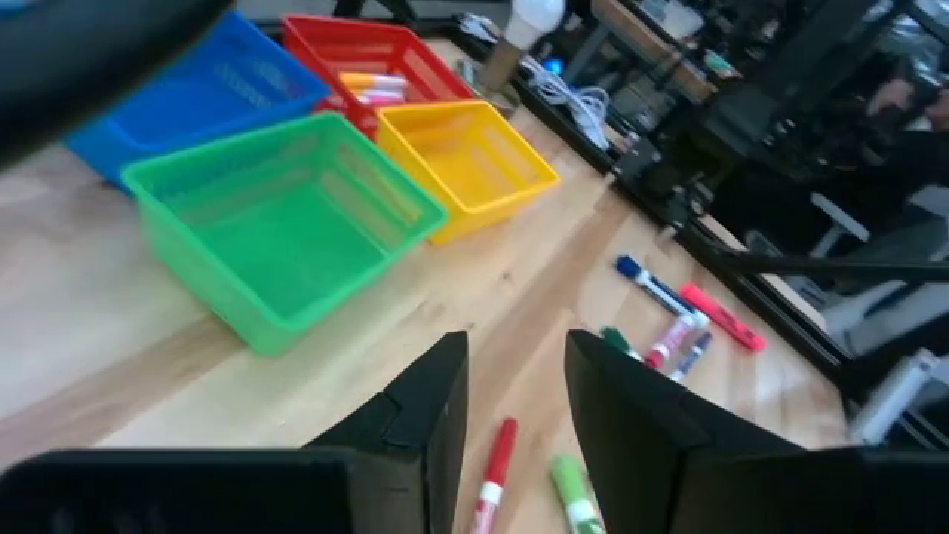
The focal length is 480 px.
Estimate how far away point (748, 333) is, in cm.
56.8
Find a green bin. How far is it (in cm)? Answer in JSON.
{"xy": [285, 212], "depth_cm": 33.1}
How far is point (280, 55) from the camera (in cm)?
34.8
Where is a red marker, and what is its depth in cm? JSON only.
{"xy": [736, 328], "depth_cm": 56.1}
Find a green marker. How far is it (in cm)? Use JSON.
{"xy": [565, 466], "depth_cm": 30.6}
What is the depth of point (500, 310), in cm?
38.6
